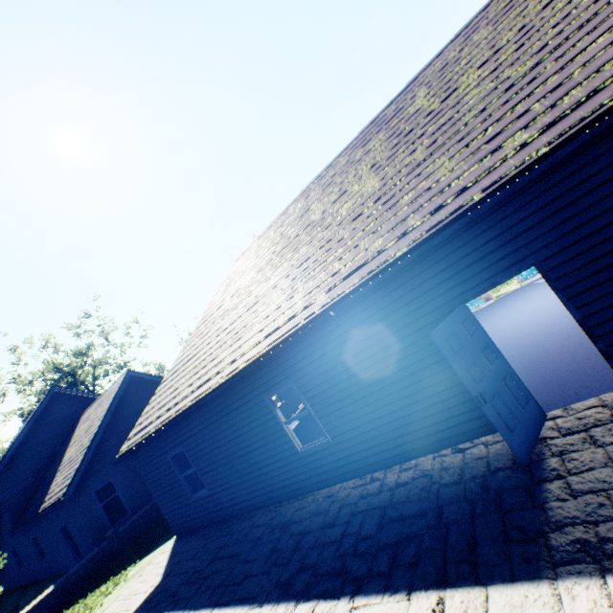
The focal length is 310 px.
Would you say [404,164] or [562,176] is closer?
[562,176]

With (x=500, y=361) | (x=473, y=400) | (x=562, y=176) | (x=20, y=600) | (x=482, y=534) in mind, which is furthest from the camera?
(x=20, y=600)

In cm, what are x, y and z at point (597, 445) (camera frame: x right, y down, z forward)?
(368, 177, 388)

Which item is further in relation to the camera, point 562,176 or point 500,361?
point 500,361

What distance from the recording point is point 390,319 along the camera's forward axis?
5.76 metres

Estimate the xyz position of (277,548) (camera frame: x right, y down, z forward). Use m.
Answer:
(-0.59, 4.89, 6.20)

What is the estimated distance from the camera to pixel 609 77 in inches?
156

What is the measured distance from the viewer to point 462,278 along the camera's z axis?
5.07 m

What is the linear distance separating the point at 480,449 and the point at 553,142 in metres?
4.74

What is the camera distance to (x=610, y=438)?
387 cm

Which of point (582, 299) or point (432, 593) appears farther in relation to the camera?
point (582, 299)

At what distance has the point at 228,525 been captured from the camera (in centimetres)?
880

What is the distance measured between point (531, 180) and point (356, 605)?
599 cm

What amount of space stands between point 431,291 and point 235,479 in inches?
294

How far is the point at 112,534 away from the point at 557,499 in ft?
54.6

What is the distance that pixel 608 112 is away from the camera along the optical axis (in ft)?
12.4

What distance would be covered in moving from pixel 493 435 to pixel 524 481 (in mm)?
1281

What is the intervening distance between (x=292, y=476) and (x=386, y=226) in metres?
6.37

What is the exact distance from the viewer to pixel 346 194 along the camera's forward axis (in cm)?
826

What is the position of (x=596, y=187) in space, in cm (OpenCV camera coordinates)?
(390, -160, 412)

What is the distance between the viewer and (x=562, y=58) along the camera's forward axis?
479cm

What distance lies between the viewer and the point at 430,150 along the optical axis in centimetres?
625

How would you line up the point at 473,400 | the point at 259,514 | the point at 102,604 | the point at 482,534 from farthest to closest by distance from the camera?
the point at 102,604 → the point at 259,514 → the point at 473,400 → the point at 482,534
